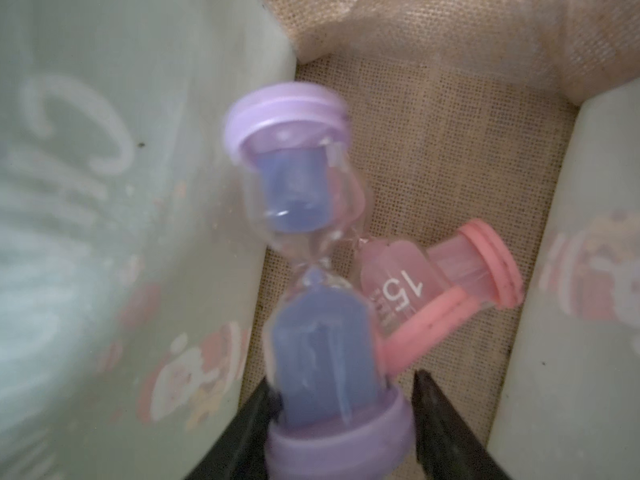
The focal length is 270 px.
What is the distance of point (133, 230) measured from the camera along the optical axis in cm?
7.9

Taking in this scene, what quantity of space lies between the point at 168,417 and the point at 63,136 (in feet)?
0.337

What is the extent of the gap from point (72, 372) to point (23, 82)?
0.065 m

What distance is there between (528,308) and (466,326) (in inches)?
1.24

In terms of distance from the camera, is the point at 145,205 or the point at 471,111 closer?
the point at 145,205

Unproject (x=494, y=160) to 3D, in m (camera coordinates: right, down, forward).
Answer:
(0.093, -0.040, 0.138)

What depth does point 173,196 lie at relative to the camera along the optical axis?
0.088 meters

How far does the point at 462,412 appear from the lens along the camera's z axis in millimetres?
148

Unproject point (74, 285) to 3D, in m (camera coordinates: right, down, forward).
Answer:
(-0.059, 0.010, 0.068)

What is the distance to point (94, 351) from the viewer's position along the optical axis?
7.8 centimetres

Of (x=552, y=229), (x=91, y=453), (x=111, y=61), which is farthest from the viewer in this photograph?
(x=552, y=229)

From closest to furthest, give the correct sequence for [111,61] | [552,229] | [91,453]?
[111,61], [91,453], [552,229]

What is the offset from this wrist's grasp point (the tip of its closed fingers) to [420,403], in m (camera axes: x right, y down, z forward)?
(0.022, -0.001, -0.010)

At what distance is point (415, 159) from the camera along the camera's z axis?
142mm

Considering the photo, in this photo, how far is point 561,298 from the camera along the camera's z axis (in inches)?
4.73

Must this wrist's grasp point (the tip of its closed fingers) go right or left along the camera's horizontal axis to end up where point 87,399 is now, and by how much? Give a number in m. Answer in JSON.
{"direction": "left", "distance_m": 0.076}

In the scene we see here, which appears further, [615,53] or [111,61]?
[615,53]

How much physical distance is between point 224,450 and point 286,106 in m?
0.084

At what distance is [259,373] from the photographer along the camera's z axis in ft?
0.527

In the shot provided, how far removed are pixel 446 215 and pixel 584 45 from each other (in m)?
0.082

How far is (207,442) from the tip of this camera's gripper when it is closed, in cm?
9.5

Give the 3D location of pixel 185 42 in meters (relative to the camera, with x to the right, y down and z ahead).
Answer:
(-0.038, -0.053, 0.078)

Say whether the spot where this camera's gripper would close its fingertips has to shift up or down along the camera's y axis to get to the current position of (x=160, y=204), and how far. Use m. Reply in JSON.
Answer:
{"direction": "up", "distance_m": 0.060}

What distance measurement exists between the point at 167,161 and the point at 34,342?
51mm

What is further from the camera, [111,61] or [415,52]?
[415,52]

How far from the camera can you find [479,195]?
0.140 m

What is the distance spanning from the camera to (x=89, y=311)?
0.074 metres
